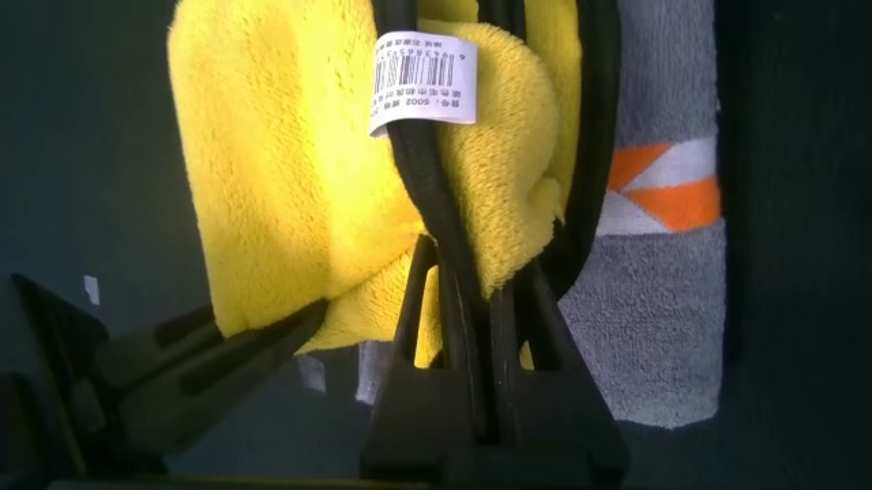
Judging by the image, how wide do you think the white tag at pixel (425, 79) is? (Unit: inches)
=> 0.8 inches.
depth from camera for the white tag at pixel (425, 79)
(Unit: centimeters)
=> 8.3 centimeters.
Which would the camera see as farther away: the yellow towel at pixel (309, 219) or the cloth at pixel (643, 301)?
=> The cloth.
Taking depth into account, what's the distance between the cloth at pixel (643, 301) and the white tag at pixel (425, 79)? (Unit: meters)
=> 0.144 meters.
